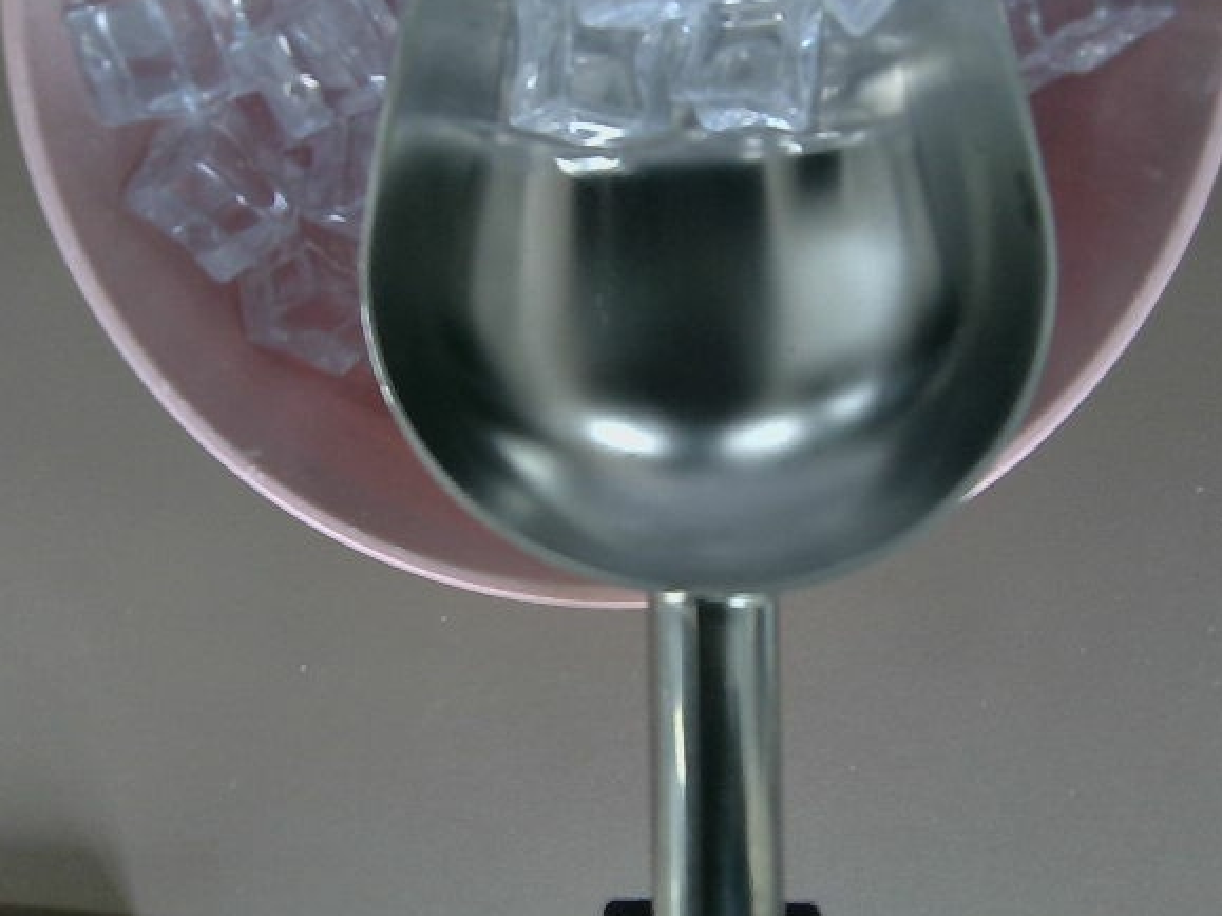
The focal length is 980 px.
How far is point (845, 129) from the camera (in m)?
0.148
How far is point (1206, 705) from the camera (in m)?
0.255
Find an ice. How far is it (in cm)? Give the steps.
Pixel: (153, 49)
Opposite edges: (83, 70), (240, 36)
Size in the image = √((240 - 83)² + (70 - 36)²) = 161 px
Actual size ≈ 2.9 cm
Depth = focal length × actual size / size in the image = 980 × 2.9 / 161 = 17.7 cm
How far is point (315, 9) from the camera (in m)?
0.188
